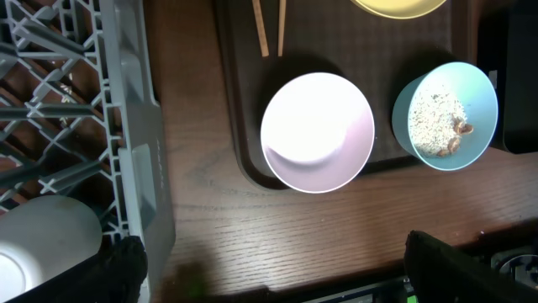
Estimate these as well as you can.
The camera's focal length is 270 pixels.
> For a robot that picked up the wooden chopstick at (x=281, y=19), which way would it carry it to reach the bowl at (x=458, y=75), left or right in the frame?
Right.
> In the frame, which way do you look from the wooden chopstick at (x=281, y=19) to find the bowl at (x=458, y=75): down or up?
Down.
